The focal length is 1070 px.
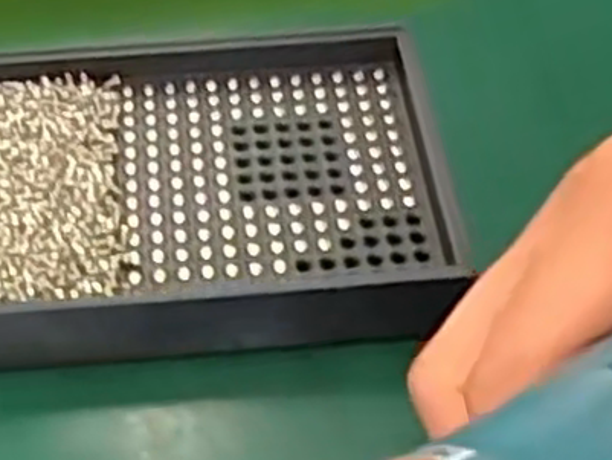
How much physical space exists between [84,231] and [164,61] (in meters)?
0.062

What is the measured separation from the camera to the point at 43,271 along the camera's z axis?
10.04 inches

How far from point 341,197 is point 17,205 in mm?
82

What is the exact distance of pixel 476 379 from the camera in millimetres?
186

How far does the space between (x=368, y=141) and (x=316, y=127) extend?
15 mm

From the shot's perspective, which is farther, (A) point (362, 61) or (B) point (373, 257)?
(A) point (362, 61)

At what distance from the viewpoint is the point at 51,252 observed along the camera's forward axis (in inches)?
10.18

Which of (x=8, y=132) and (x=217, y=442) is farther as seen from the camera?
(x=8, y=132)

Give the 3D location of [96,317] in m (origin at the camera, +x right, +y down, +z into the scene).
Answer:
(-0.048, 0.020, 0.244)

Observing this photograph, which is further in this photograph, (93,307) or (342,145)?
(342,145)

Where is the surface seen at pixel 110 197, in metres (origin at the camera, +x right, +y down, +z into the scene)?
(-0.050, -0.008, 0.272)

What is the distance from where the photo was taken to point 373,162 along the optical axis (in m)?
0.287

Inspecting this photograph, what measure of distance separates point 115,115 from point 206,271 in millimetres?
58

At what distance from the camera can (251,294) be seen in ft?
0.803

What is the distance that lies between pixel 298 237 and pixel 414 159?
0.042m

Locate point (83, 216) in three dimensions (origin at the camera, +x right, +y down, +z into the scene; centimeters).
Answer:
(-5.6, -0.3, 26.6)

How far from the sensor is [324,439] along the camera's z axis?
243 millimetres

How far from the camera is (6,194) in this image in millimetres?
269

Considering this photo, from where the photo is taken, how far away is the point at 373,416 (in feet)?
0.805

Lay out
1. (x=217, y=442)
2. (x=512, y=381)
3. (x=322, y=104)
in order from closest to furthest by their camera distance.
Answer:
(x=512, y=381), (x=217, y=442), (x=322, y=104)

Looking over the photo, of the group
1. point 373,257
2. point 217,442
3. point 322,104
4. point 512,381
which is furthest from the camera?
point 322,104

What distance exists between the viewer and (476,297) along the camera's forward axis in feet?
0.705
